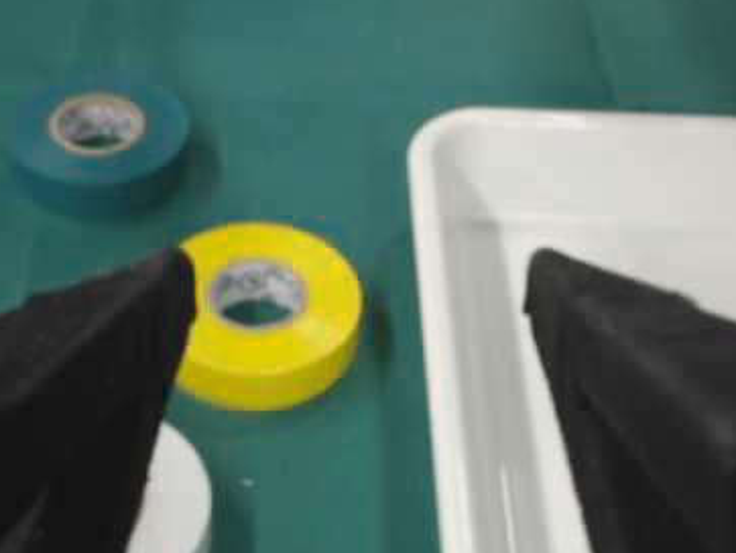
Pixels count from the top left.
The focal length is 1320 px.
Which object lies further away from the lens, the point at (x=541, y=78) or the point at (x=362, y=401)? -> The point at (x=541, y=78)
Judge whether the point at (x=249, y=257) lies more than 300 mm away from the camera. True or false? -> True
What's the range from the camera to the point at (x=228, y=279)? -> 476 mm
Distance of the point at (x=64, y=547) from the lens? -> 123 mm
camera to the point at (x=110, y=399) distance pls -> 122 mm
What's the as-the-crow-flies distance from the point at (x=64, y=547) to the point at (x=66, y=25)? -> 518 mm
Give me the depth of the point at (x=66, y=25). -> 608 mm
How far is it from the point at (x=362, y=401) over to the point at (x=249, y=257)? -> 68 mm
